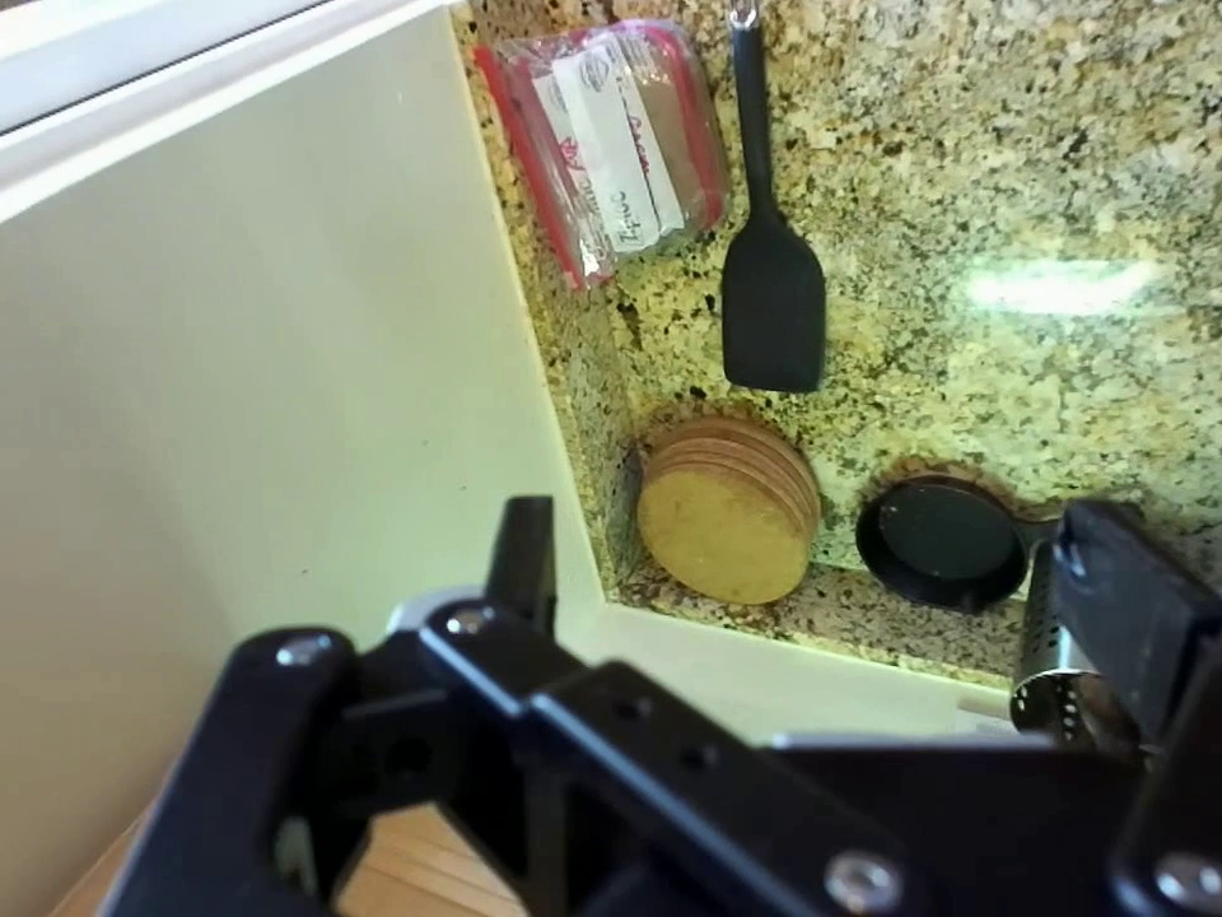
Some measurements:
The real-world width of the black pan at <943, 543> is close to 16.2 centimeters.
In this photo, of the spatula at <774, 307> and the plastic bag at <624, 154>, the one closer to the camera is the plastic bag.
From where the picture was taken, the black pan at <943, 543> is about 91.4 centimeters away.
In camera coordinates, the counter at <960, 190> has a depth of 70.9 centimeters.
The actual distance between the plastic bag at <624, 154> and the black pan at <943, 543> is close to 48.4 centimeters.
